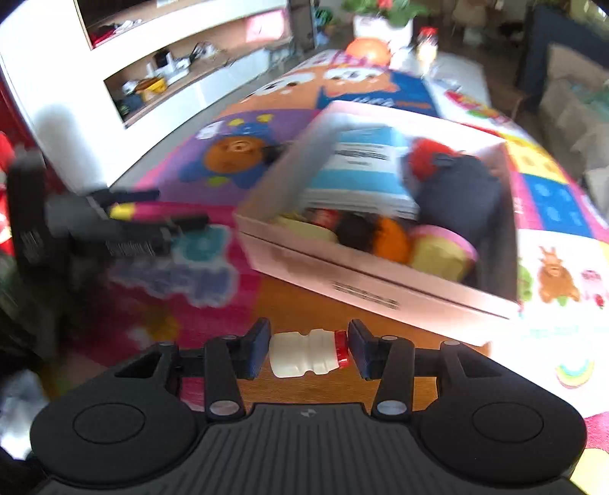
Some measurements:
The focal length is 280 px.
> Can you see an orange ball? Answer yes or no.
Yes.
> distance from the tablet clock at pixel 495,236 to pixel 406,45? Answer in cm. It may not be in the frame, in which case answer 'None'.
None
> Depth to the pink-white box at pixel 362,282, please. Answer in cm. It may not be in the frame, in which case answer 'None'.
17.6 cm.
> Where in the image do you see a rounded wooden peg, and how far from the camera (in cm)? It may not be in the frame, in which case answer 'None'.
None
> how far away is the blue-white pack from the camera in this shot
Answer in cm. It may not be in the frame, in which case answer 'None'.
22.2 cm.
